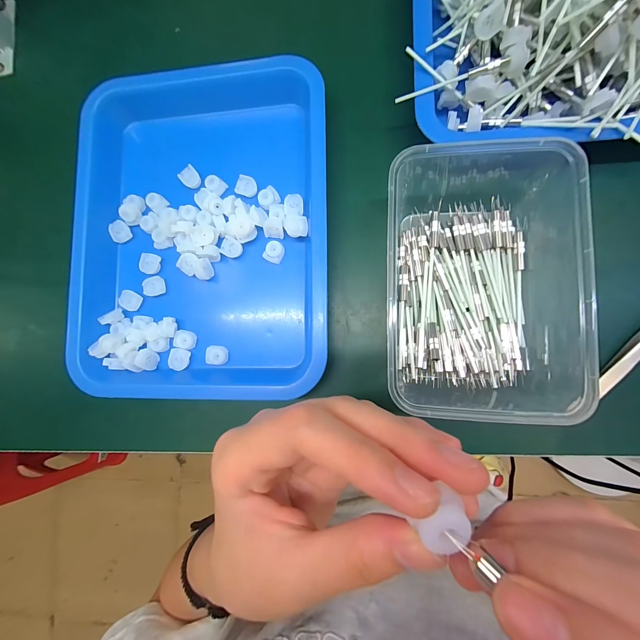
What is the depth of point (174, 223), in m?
0.223
